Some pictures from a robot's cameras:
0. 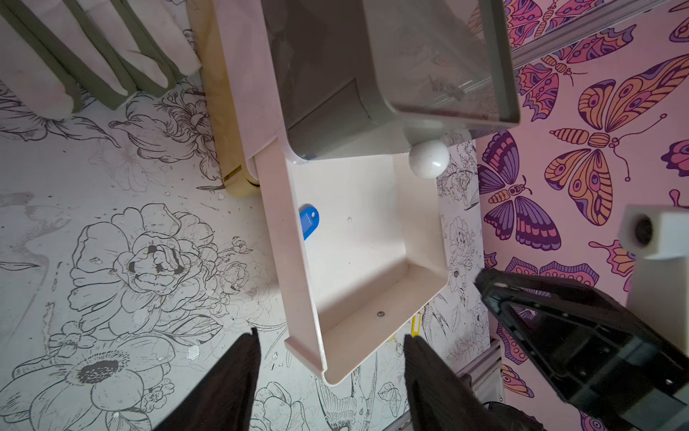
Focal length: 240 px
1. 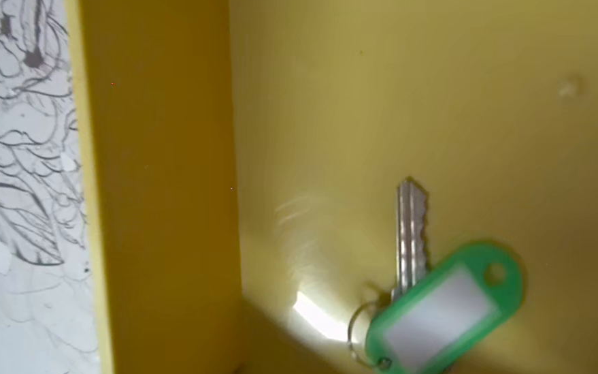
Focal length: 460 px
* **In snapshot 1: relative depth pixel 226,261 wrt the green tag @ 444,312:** 0.8 inches
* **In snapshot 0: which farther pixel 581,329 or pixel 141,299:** pixel 141,299
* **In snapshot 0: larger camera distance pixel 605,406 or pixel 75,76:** pixel 75,76
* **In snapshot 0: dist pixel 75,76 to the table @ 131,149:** 2.3 inches
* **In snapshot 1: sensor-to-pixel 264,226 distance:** 5.7 inches
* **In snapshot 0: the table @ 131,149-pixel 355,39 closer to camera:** pixel 355,39
